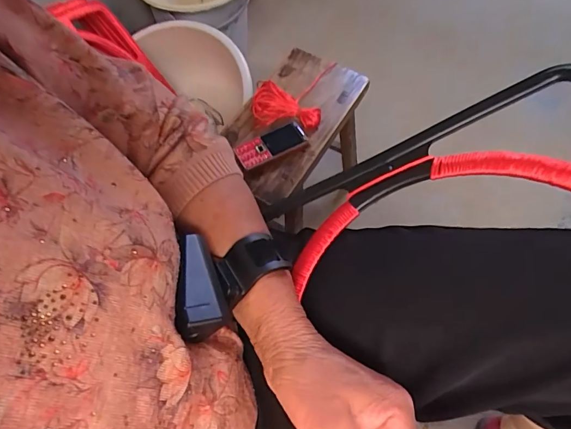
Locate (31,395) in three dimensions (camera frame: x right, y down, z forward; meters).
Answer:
(-0.110, 0.079, 0.166)

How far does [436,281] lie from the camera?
286 mm

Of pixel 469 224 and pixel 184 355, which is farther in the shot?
pixel 469 224

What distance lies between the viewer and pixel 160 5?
3.440ft

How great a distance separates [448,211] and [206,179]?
0.645ft

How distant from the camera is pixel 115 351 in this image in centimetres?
19.3

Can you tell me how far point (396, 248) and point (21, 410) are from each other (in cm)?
26.4

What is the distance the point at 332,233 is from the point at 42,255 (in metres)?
0.213

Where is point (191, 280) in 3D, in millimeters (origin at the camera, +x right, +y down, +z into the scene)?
(-62, 44, 256)

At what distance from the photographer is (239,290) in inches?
10.70

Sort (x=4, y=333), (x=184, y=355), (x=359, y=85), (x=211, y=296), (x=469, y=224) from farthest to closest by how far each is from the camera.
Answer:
(x=359, y=85) → (x=469, y=224) → (x=211, y=296) → (x=184, y=355) → (x=4, y=333)

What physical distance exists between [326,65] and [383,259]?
665mm

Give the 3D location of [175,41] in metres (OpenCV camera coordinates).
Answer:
(-0.271, -0.428, 0.980)

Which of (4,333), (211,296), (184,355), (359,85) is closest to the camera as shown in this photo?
(4,333)

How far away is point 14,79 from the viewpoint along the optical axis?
0.667 feet

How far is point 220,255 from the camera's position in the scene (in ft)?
0.955

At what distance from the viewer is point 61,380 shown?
0.574 feet

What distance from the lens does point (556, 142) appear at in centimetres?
31.3

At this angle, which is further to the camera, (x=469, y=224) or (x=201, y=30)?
(x=201, y=30)

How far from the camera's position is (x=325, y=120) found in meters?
0.791

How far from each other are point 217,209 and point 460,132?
8.24 inches

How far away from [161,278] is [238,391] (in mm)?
105

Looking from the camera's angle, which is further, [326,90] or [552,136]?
[326,90]
